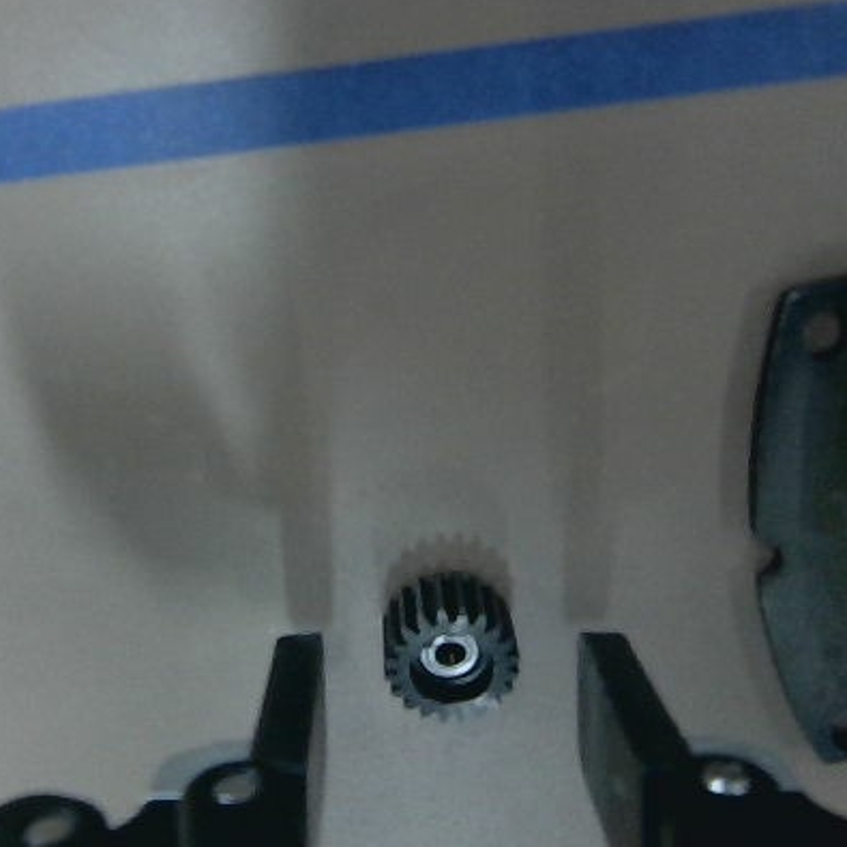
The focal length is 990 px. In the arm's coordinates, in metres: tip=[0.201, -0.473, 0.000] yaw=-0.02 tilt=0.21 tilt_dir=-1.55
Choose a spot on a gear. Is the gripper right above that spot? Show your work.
Gear: at (449, 631)
Going straight down, the gripper lands at: (449, 692)
Error right in the image: about 0.000 m
Error up in the image: about 0.012 m
Image right, in the arm's axes = (cos(yaw), sin(yaw)) = (cos(-0.02), sin(-0.02)) = (1.000, -0.020)
Image up, in the arm's axes = (-sin(yaw), cos(yaw)) = (0.020, 1.000)
Move = error right * image right + error up * image up = 0.000 * (1.000, -0.020) + 0.012 * (0.020, 1.000) = (0.000, 0.012) m
Goal = tip + move = (0.201, -0.473) + (0.000, 0.012) = (0.201, -0.461) m
Length of the move = sqrt(0.000^2 + 0.012^2) = 0.012 m
Lined up (within 0.02 m)? 0.012 < 0.02, so yes
